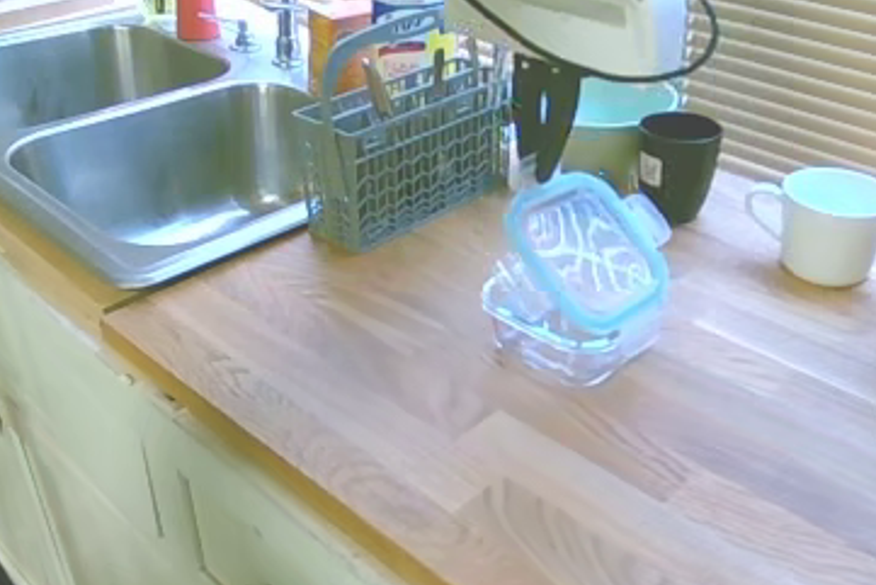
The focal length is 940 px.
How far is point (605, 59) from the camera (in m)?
0.649
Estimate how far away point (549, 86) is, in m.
0.699
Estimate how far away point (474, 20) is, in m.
0.718
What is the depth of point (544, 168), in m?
0.728
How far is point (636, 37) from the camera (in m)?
0.626
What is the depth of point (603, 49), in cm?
64.8
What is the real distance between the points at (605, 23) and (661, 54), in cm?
4.7
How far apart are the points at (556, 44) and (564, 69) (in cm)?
2.0
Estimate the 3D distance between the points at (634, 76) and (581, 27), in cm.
5.3
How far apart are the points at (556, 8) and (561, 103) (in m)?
0.070
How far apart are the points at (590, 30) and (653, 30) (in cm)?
5.3
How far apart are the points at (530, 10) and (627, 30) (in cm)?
8.4
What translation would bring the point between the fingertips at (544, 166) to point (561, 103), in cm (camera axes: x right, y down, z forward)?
0.9, -4.2, -4.7
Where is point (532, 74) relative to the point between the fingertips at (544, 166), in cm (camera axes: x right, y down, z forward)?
-1.2, -6.6, -3.7
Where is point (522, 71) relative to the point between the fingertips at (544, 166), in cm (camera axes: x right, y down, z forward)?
-1.9, -6.9, -3.2
